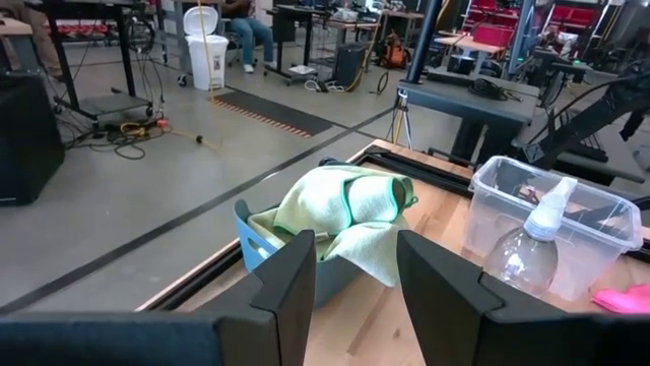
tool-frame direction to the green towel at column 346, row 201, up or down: down
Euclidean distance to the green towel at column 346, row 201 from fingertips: 14.8 in
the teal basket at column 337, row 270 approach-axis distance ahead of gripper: 11.5 in
